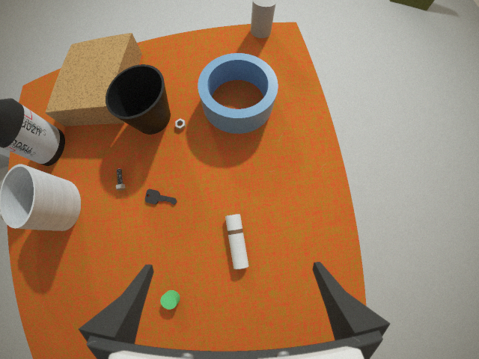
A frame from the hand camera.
How far away from the viewer does the cap located at (170, 299) sit?
262 millimetres.

tool tip to the roll of tape located at (237, 72), in tool frame
It's 9 millimetres to the right, 126 millimetres up and 247 millimetres forward.

Work out how far the gripper fingertips are from the bolt located at (120, 180).
233 millimetres.

Looking at this frame, how far are the fingertips from the cup located at (139, 97)?
278 millimetres from the fingertips.

How far to the side of the end effector does the nut located at (178, 122) lie?
Roughly 73 millimetres to the left for the nut located at (178, 122).

where's the spot at pixel (239, 71) from the tool tip, lateral vertical and depth
12 millimetres to the right, 127 millimetres up and 246 millimetres forward to reach the spot at pixel (239, 71).

would 130 millimetres of forward travel leave the gripper short of the nut located at (178, 122)
Reply YES or NO.
YES.

